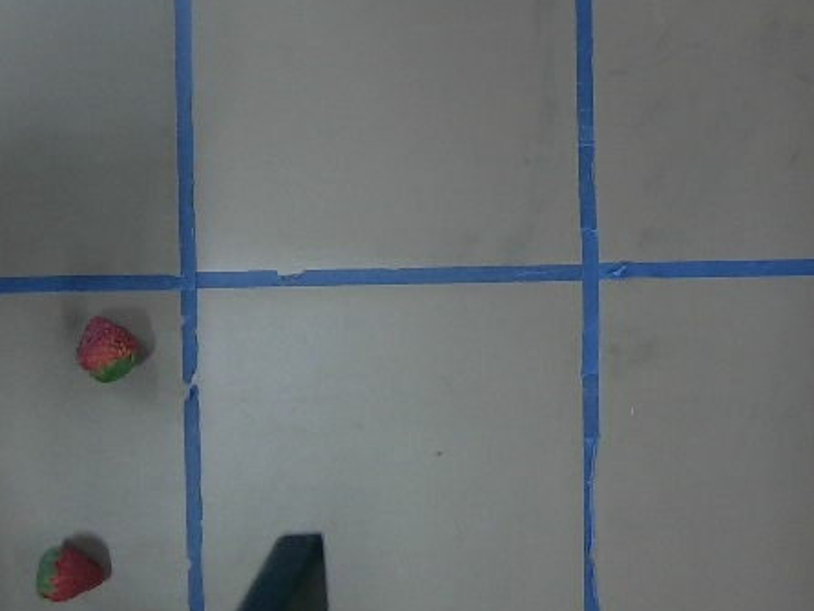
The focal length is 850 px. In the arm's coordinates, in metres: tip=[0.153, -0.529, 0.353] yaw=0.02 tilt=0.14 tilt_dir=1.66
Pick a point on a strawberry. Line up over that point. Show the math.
Strawberry: pixel (106, 351)
Spot straight below the gripper: (547, 362)
Offset right in the picture ≈ -0.254 m
Offset up in the picture ≈ 0.015 m
Picture right, in the arm's axes = (cos(yaw), sin(yaw)) = (cos(0.02), sin(0.02)) = (1.000, 0.020)
Picture up, in the arm's axes = (-sin(yaw), cos(yaw)) = (-0.020, 1.000)
Move = offset right × picture right + offset up × picture up = -0.254 × (1.000, 0.020) + 0.015 × (-0.020, 1.000) = (-0.254, 0.010) m
Goal = tip + move = (0.153, -0.529) + (-0.254, 0.010) = (-0.101, -0.519) m
Distance to move = √((-0.254)² + 0.010²) = 0.254 m
Lined up before the move (within 0.02 m)? 0.254 ≥ 0.02, so no
